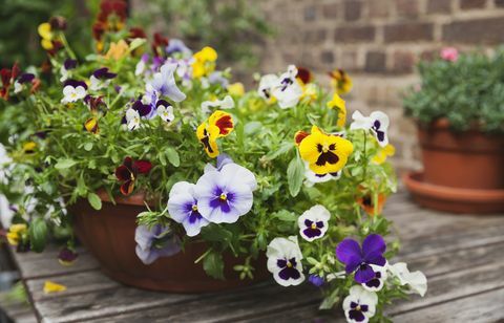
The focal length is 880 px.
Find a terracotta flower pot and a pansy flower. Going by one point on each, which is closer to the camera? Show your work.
Terracotta flower pot: at (129, 267), depth ≈ 110.8 cm
Pansy flower: at (225, 193), depth ≈ 95.9 cm
Compare the depths: 95.9 < 110.8
Closer to the camera: pansy flower
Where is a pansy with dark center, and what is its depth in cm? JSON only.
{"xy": [362, 256], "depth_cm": 99.1}
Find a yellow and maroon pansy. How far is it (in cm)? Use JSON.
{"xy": [324, 151], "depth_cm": 96.8}
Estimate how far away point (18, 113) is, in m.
1.224
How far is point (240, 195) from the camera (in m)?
0.959
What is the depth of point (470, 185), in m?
1.541
